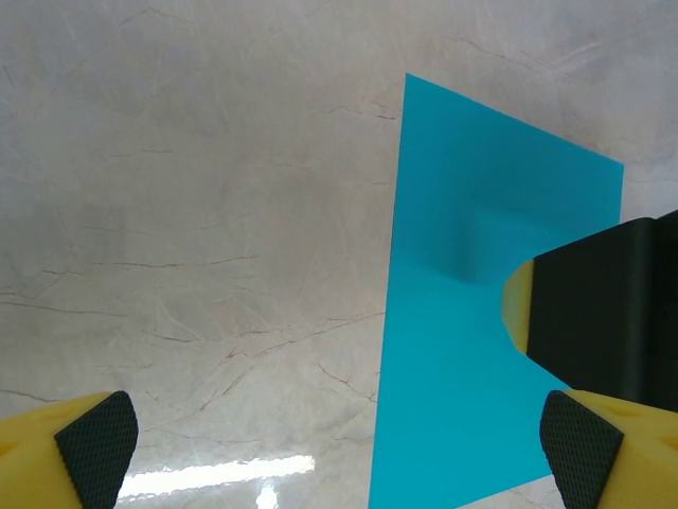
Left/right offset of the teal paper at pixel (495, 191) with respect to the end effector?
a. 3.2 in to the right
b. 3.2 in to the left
a
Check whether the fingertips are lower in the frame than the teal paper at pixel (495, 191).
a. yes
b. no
a
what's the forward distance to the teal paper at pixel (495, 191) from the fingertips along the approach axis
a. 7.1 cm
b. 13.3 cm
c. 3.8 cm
b
